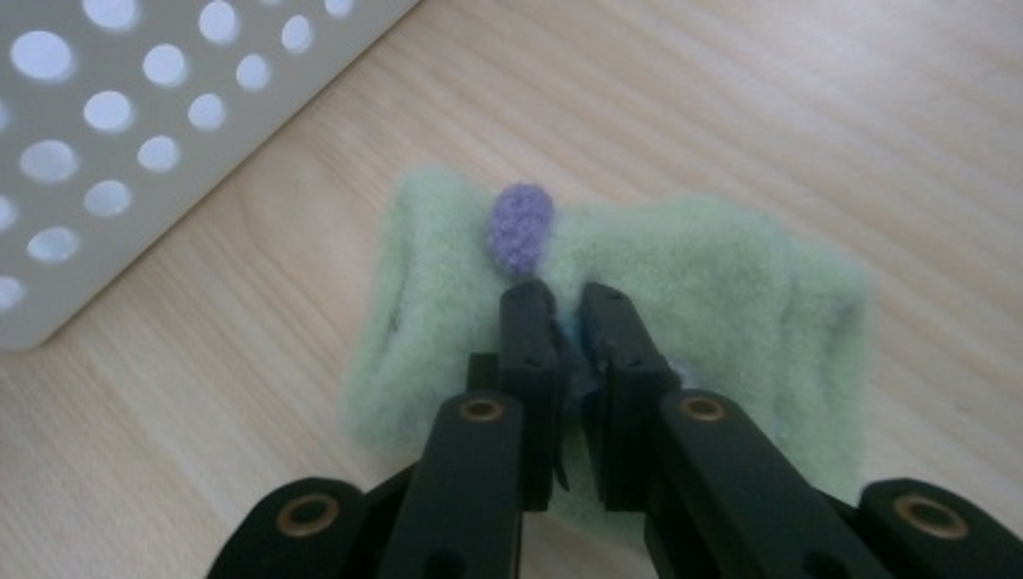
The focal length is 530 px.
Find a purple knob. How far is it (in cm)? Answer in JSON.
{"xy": [519, 223], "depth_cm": 11.3}
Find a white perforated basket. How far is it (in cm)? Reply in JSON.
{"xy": [119, 145], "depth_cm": 11.1}
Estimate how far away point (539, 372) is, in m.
0.076
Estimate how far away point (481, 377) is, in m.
0.086
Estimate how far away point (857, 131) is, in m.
0.142
